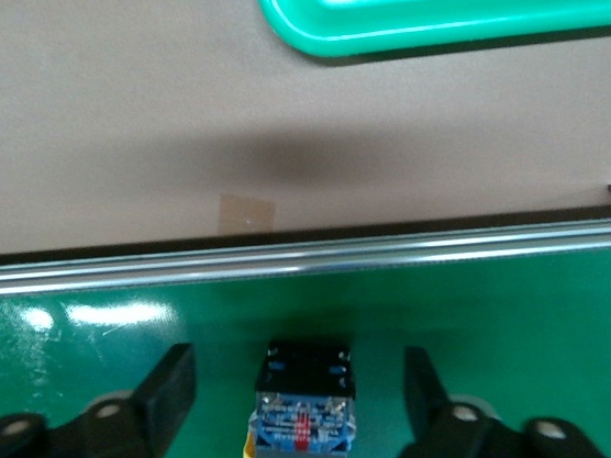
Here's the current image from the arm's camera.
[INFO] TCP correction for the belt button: 1 mm right / 9 mm down.
